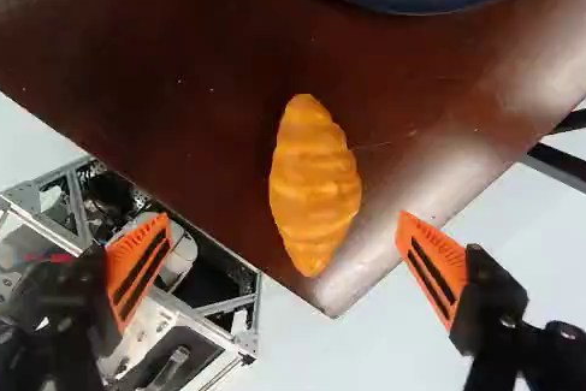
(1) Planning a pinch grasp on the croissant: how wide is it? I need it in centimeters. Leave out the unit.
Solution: 6.4
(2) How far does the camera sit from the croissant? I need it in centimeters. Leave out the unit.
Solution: 19.3
